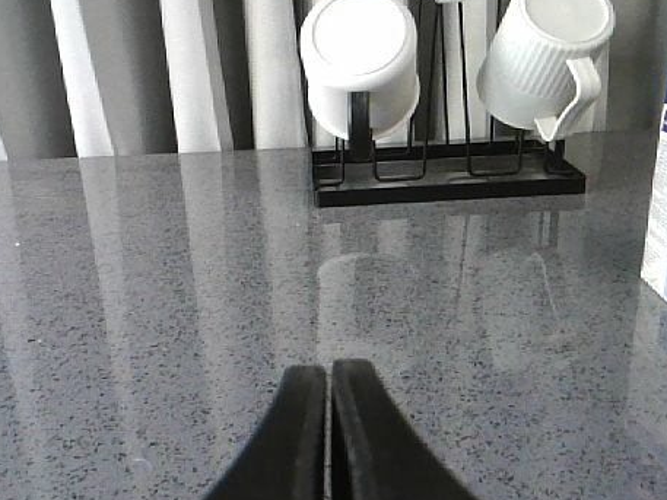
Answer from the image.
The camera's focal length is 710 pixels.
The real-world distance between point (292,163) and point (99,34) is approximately 9.1in.
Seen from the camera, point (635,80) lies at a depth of 29.9in.
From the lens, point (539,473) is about 11.3in away.
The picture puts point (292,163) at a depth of 27.8in.
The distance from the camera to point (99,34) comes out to 28.1in.
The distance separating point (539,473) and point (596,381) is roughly 2.9in.
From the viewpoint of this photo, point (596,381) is 13.4in away.
